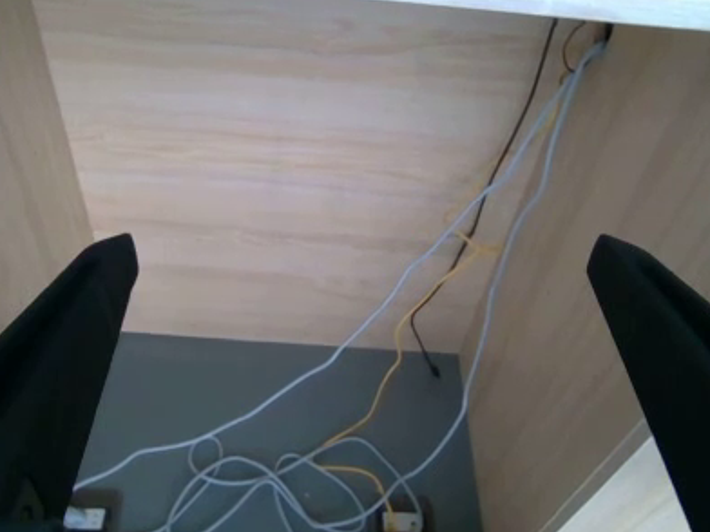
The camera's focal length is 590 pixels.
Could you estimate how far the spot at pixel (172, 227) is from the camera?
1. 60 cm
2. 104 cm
2.
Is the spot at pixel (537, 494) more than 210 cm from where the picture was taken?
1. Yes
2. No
2.
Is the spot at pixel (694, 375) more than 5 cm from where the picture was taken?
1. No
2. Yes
2.
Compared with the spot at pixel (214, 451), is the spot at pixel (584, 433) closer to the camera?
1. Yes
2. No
1.
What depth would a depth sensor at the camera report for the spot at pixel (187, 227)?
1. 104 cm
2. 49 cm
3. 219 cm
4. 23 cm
1.
